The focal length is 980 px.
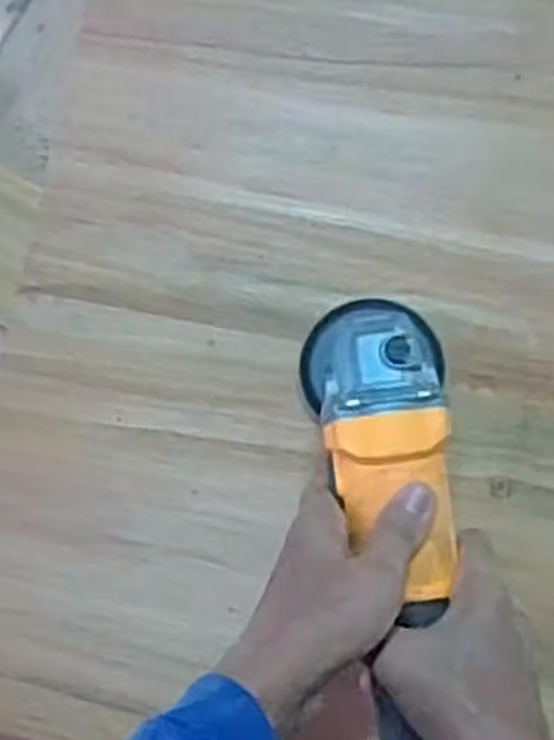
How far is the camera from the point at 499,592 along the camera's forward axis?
20.34 inches

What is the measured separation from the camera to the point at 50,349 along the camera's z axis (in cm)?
64.3

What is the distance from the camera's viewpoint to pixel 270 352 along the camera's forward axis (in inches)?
25.42

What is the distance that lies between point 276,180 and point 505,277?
160mm

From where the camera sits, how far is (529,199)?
0.65 metres

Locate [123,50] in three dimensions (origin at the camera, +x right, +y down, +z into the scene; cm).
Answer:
(-10.7, -22.0, 68.3)

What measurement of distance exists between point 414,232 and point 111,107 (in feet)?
0.73

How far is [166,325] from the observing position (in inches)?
25.53

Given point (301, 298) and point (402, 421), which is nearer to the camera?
point (402, 421)

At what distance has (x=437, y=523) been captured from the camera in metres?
0.54

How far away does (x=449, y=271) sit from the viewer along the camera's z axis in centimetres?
64.8

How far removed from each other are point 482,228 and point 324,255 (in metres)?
0.10

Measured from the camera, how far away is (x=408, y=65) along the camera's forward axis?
0.67 metres

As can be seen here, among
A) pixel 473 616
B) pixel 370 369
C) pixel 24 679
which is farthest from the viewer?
pixel 24 679

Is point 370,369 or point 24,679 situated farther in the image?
point 24,679

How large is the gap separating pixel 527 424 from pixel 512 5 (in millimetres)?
277

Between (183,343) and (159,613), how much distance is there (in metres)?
0.18

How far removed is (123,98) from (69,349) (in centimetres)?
18.0

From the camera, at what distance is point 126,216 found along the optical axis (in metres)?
0.66

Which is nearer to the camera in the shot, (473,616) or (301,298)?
(473,616)

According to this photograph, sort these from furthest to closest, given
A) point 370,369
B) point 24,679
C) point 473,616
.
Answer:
point 24,679, point 370,369, point 473,616

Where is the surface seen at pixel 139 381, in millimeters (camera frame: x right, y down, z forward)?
(-91, 8, 642)

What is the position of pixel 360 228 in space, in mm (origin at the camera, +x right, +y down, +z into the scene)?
(53, -92, 654)
